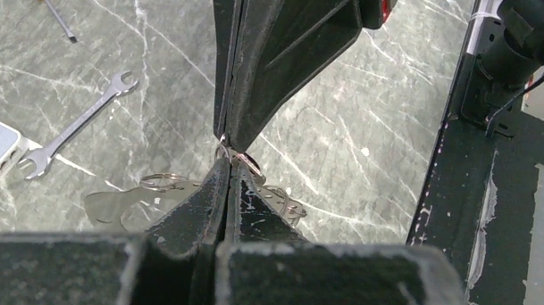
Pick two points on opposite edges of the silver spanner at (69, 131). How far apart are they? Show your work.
True span ≈ 13.8 cm
Edge pixels: (35, 164), (122, 82)
Apparent span = √((122 - 35)² + (164 - 82)²) = 120 px
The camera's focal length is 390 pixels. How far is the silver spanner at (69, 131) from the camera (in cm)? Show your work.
Distance = focal length × true span / apparent span = 390 × 13.8 / 120 = 44.9 cm
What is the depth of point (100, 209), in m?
0.41
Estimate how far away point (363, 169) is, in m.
0.44
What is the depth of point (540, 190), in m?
0.44
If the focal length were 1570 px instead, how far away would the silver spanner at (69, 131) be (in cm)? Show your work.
Distance = focal length × true span / apparent span = 1570 × 13.8 / 120 = 180.6 cm
